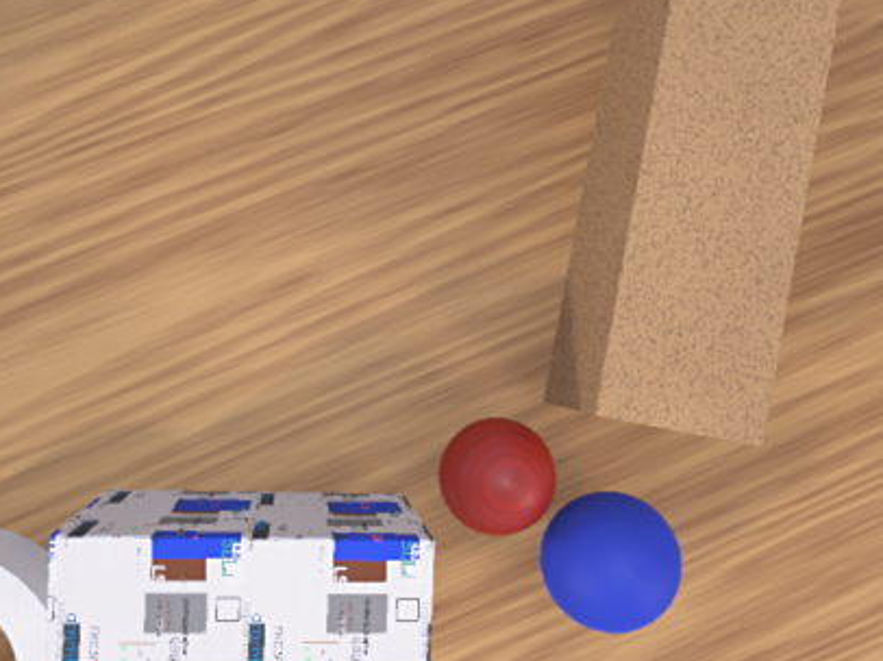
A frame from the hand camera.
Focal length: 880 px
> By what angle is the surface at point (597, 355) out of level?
about 88 deg
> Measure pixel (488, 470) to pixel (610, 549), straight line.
about 65 millimetres
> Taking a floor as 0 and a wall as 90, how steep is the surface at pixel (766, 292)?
about 0 deg
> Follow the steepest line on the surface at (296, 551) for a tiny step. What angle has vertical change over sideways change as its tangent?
about 2 deg
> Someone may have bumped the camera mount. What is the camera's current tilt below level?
about 81 deg
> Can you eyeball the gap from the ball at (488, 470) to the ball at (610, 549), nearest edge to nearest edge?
about 7 millimetres
